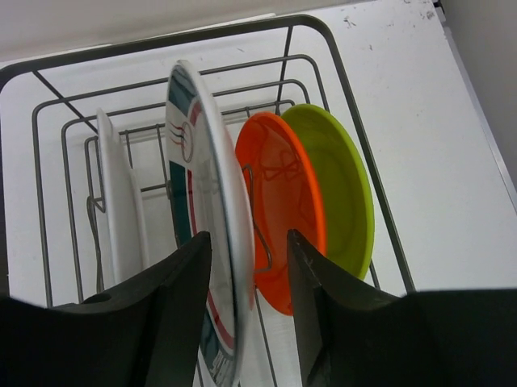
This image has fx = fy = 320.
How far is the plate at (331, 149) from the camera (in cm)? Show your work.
Actual size ≈ 11.5 cm
Edges: (311, 105), (365, 274)
Size in pixels = √((365 − 311)² + (274 − 105)²) = 177 px
Distance from the camera = focal length × actual size / size in pixels = 320 × 11.5 / 177 = 20.8 cm
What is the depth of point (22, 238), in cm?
30.7
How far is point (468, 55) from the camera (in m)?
0.394
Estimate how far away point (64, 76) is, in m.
0.344
